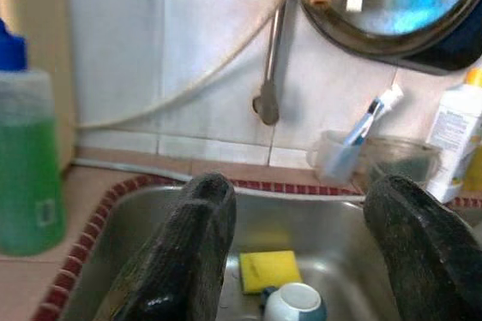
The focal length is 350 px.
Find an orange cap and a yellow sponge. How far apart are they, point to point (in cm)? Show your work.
Orange cap: at (479, 78), depth ≈ 55.1 cm
Yellow sponge: at (267, 270), depth ≈ 56.7 cm
Gap in the image plane ≈ 46.5 cm
Depth gap = 56.7 − 55.1 = 1.6 cm
Straight-line distance = √(gap in the image plane² + depth gap²) = √(46.5² + 1.6²) = 46.5 cm
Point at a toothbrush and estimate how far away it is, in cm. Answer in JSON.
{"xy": [364, 125], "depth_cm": 54.4}
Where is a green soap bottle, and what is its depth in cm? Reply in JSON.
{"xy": [31, 176], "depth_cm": 30.5}
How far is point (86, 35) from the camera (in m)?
0.492
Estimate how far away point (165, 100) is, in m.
0.543
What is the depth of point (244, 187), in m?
0.545
